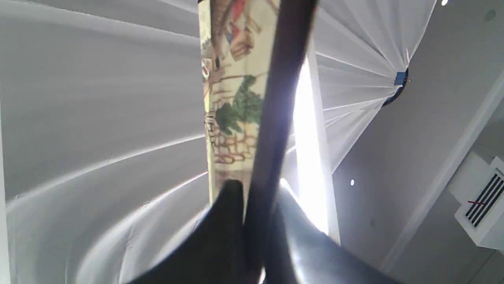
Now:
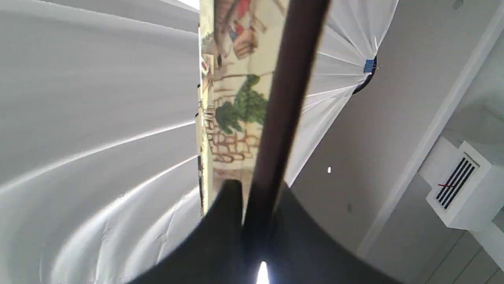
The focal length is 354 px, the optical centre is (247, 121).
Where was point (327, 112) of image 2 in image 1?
[355, 124]
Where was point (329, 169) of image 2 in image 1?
[352, 182]
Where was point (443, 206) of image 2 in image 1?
[473, 224]
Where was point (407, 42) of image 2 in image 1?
[436, 53]
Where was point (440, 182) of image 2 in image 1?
[470, 199]
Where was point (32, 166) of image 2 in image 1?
[63, 171]
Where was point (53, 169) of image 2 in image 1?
[83, 174]
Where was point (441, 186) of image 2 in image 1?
[471, 203]
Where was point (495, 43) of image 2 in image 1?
out of view
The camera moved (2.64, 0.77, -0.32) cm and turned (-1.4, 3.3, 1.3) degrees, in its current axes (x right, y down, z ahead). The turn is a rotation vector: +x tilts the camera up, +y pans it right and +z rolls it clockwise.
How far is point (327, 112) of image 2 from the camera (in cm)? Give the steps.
In image 1: (355, 124)
Lens distortion: small
Corrected for the turn = (355, 124) rotated by (1.4, -3.3, -1.3) degrees = (333, 113)
Shift in x = 333 − 327 = 6 px, too small to triangulate
Estimated depth ≈ 160.8 cm
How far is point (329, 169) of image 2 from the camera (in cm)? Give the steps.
In image 1: (352, 182)
Lens distortion: small
Corrected for the turn = (352, 182) rotated by (1.4, -3.3, -1.3) degrees = (331, 170)
Shift in x = 331 − 329 = 2 px, too small to triangulate
Estimated depth ≈ 438.1 cm
